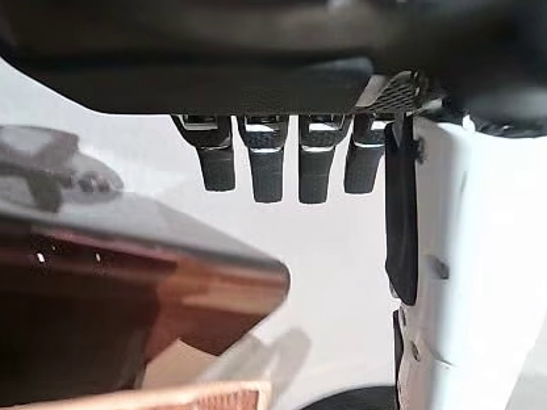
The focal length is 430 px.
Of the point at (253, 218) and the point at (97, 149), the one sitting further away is the point at (253, 218).
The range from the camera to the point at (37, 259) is 255 mm.
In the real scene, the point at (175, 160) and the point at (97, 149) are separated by 98 mm, point to point.
